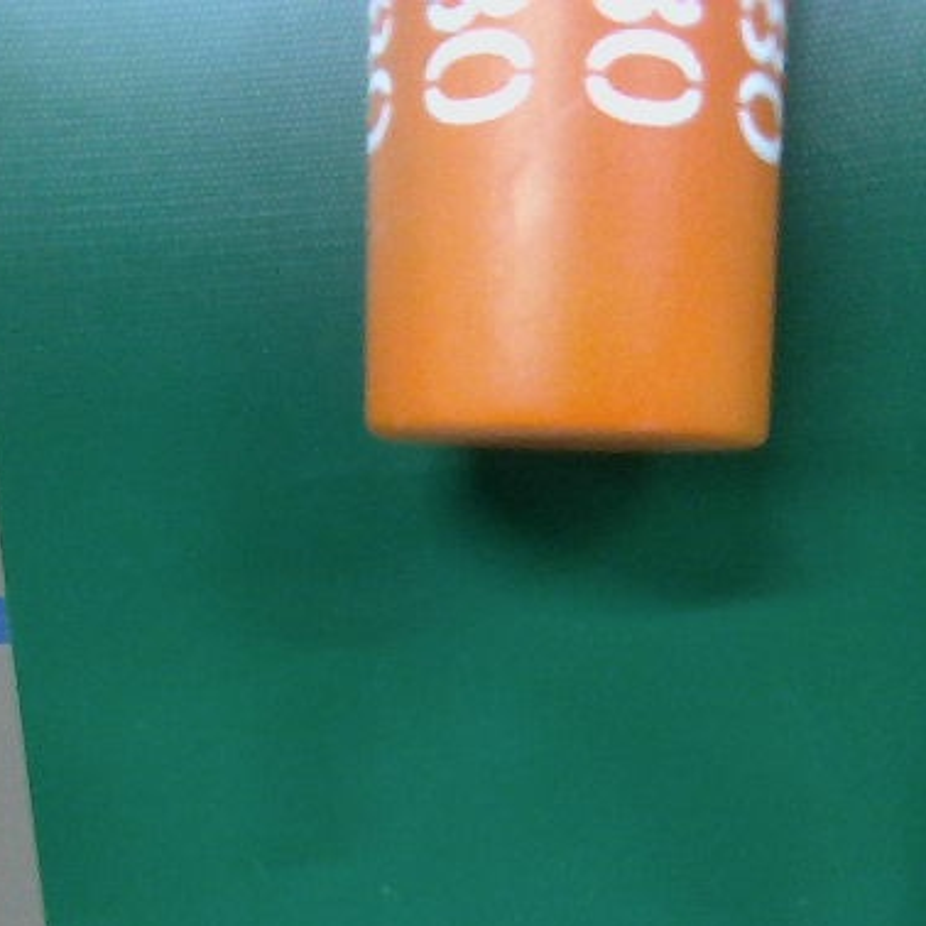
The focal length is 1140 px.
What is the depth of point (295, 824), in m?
0.159
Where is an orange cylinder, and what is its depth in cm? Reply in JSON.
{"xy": [576, 153], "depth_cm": 11.5}
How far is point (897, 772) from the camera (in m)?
0.149
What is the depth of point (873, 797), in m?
0.150
